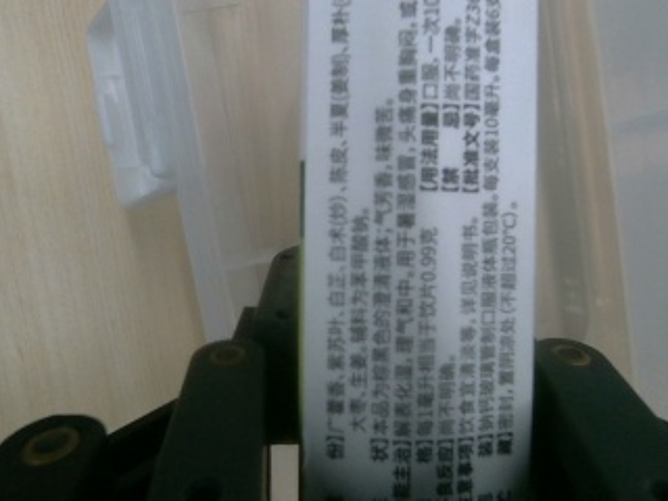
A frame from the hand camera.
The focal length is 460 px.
The distance from the camera to the point at 527,103 comes out to 64mm.
In the depth comparison of the point at 337,243 and the point at 600,287, the closer one is the point at 337,243.
The photo places the point at 412,347 at a depth of 64mm.
From where the picture was taken, the point at 86,140 is about 221mm away.
In this photo, of the point at 113,105 and the point at 226,105, the more distant one is the point at 226,105.
The real-world distance between the point at 226,105 and the point at 412,347 is approximately 195mm.
